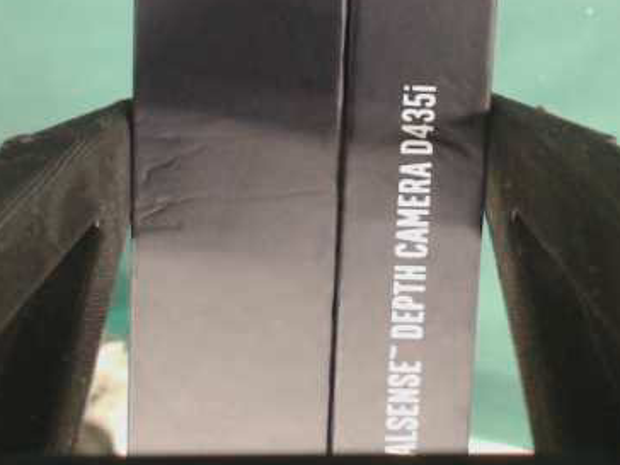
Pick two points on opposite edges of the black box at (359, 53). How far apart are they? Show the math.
Physical size ≈ 4.6 cm
Endpoints: (137, 51), (490, 55)
Size in the image = √((490 - 137)² + (55 - 51)²) = 353 px
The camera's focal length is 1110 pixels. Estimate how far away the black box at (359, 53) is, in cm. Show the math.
Depth = focal length · physical size / size in the image = 1110 · 4.6 / 353 = 14.5 cm
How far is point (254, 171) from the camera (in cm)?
14.7
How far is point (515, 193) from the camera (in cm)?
13.6
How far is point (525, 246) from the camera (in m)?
0.134
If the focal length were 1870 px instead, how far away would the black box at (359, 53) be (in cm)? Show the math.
Depth = focal length · physical size / size in the image = 1870 · 4.6 / 353 = 24.4 cm
